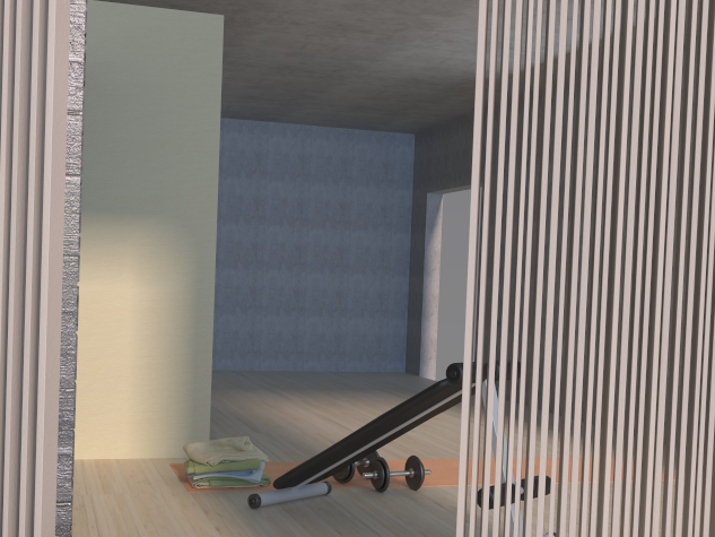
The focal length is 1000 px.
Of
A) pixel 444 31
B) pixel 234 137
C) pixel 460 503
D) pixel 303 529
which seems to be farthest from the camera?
pixel 234 137

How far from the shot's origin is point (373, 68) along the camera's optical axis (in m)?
8.20

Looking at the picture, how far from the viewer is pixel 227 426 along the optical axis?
689cm

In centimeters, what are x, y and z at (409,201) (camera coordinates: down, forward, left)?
(-77, 1169, -60)

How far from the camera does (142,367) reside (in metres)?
5.57

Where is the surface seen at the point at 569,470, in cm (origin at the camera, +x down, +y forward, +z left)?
(116, 574, -122)

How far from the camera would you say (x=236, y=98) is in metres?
9.81

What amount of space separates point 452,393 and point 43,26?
2427 millimetres

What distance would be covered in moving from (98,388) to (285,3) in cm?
267

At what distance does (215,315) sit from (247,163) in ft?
5.65

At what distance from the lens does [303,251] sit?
445 inches

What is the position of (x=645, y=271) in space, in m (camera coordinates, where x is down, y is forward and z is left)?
(0.01, 2.49, -0.71)

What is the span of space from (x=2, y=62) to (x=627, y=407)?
166cm

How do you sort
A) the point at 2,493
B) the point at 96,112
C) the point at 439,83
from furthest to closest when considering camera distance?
the point at 439,83
the point at 96,112
the point at 2,493

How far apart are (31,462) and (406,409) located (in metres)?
2.15

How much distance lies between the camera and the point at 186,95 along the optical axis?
5.65 m

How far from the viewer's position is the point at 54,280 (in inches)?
81.3

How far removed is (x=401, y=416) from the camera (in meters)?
4.06

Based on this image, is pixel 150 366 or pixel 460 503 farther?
pixel 150 366

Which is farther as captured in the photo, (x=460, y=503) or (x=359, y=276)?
(x=359, y=276)

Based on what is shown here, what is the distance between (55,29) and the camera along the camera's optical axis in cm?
205

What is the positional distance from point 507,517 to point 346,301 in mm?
9107

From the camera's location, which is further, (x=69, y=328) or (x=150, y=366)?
(x=150, y=366)
